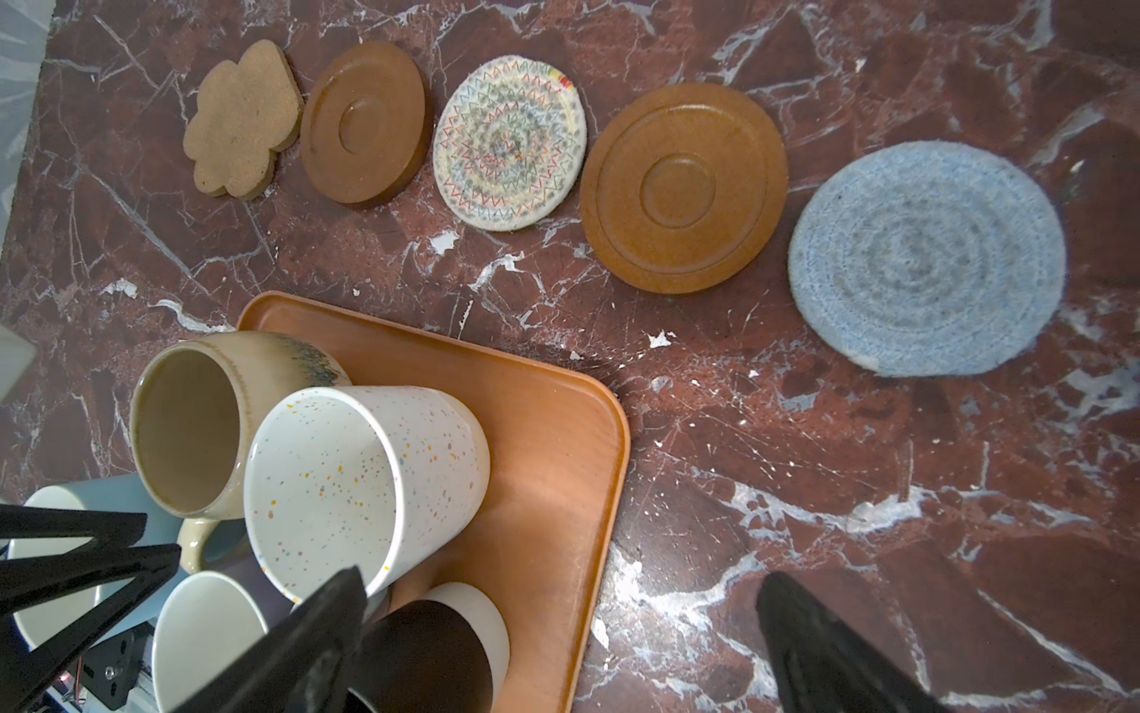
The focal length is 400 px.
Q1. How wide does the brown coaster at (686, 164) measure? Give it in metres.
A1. 0.107 m

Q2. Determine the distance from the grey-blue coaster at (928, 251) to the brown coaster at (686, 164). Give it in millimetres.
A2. 121 mm

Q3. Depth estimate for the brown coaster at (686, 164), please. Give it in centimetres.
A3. 22.3 cm

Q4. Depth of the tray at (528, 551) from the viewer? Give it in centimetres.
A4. 24.3 cm

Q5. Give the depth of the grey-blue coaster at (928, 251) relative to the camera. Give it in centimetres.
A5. 18.9 cm

